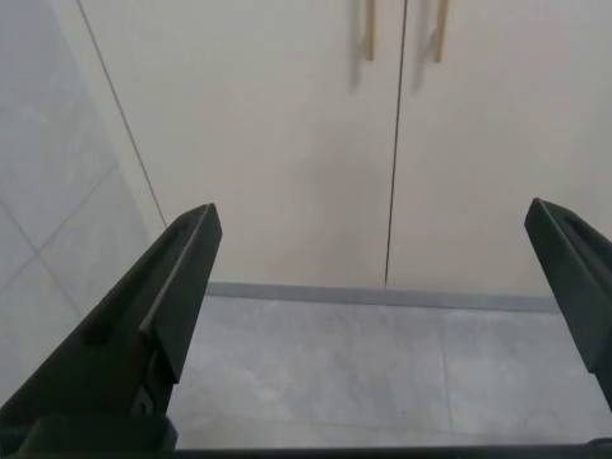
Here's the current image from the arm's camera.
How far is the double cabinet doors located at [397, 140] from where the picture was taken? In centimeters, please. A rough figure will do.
It's about 58 centimeters away.
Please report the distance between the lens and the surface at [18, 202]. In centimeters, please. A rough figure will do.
50 centimeters.
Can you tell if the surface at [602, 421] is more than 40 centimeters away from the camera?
yep
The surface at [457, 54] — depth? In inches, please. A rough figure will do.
20 inches, roughly.
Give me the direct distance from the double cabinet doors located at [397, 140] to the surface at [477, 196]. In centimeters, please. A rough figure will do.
Roughly 16 centimeters in a straight line.
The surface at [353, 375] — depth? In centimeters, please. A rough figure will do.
78 centimeters, roughly.
